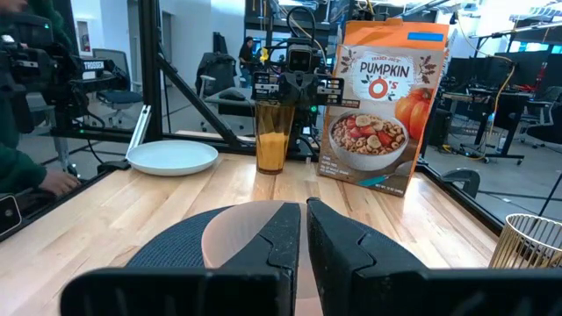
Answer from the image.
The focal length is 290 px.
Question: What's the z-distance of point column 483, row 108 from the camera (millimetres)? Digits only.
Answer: 3883

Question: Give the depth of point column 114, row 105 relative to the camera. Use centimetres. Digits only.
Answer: 384.4

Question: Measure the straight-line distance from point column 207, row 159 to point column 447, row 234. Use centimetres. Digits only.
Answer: 49.6

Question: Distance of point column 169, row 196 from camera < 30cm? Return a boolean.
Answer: False

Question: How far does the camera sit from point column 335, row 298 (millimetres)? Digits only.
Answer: 77

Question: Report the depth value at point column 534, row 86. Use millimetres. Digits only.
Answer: 3534

